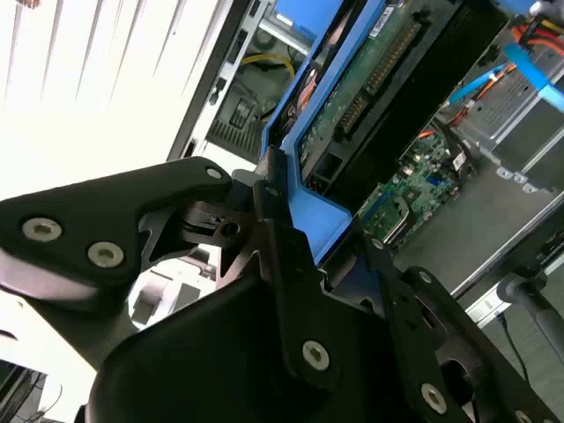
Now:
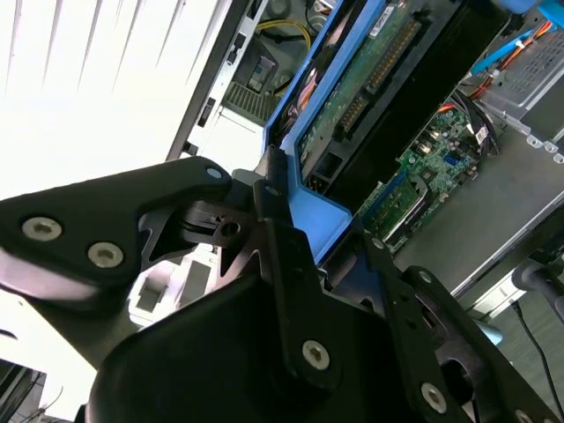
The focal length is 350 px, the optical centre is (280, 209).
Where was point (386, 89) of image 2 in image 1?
moved
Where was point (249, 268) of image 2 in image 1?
on the gripper
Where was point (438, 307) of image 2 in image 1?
on the gripper
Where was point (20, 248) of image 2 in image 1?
on the gripper
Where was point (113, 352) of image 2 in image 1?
on the gripper
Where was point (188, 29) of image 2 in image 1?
out of view
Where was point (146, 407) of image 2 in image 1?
on the gripper
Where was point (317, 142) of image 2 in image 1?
moved
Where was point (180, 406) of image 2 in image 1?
on the gripper
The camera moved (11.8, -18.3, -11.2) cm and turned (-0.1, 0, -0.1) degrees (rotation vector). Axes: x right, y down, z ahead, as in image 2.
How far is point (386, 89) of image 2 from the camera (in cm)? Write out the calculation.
Same point in image 1: it moved, so can't triangulate
Depth ≈ 12.1 cm
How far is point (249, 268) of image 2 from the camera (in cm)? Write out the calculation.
Same point in image 1: it moves with the camera, so can't triangulate
Depth ≈ 9.3 cm
